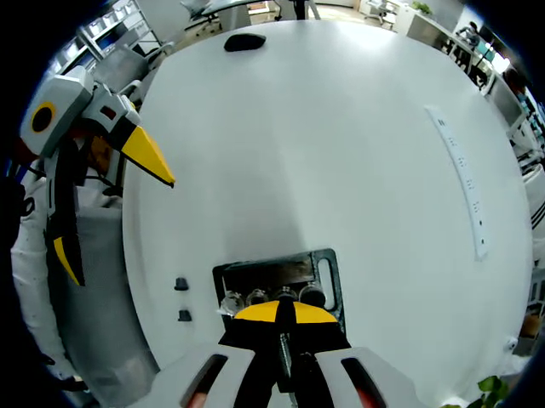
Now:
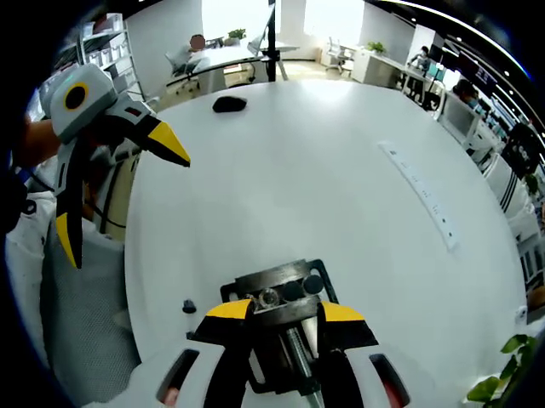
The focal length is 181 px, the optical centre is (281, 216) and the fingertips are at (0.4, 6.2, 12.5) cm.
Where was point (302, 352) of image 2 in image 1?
[287, 353]
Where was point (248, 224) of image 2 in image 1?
[254, 196]
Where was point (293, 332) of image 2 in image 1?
[284, 335]
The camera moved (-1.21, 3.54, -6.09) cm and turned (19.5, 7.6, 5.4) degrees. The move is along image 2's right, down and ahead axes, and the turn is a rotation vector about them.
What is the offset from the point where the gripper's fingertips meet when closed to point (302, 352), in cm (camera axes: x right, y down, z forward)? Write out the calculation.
Match in image 1: (287, 353)
Lens distortion: too large to triangulate
Estimated depth ≈ 14.9 cm
Right of the camera ≈ 2.3 cm
Down from the camera ≈ 14.2 cm
From the fingertips = (right, down, depth) - fingertips = (2.3, 14.2, 14.9) - (0.4, 6.2, 12.5) = (1.9, 8.0, 2.4) cm
If I closed now, would that point be between the fingertips? no
